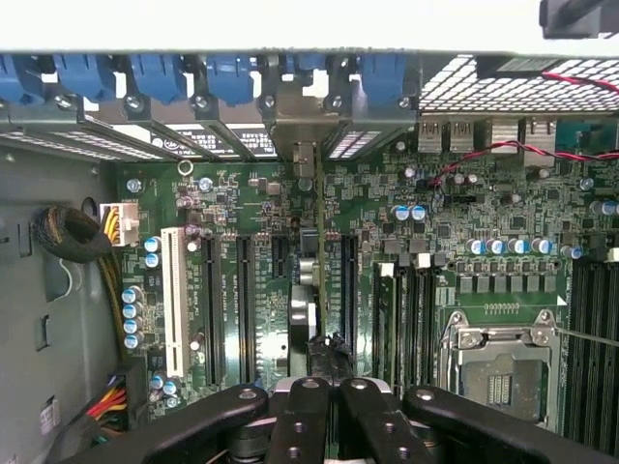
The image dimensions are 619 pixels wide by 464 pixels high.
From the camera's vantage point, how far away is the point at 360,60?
10.5cm

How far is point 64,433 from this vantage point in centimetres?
17.3

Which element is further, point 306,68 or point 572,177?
point 572,177

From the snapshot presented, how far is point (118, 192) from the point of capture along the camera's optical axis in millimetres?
222

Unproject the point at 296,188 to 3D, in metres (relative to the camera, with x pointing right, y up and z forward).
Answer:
(-0.007, 0.028, 0.225)

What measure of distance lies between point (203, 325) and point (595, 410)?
252 mm

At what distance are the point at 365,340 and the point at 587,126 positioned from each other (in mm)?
178

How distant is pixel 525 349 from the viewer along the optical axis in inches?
9.14

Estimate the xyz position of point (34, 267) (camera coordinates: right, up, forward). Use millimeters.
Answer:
(-119, -13, 163)

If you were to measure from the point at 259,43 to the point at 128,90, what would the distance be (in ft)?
0.192

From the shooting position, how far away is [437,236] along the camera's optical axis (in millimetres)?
229

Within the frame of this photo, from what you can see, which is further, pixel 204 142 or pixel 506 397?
pixel 506 397

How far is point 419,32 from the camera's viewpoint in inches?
2.90

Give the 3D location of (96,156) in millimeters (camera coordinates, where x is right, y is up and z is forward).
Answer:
(-106, 40, 189)

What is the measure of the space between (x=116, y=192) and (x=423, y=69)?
18.4 centimetres

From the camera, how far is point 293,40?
0.239 ft

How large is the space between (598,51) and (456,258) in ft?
0.541

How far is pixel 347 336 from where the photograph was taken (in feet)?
0.753

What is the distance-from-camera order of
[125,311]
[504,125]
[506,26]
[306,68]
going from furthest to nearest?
[125,311]
[504,125]
[306,68]
[506,26]

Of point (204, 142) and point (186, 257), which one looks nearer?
point (204, 142)

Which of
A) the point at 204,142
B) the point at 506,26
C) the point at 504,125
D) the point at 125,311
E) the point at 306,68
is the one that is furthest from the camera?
the point at 125,311

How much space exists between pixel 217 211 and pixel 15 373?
0.120 metres

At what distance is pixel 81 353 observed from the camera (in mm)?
197
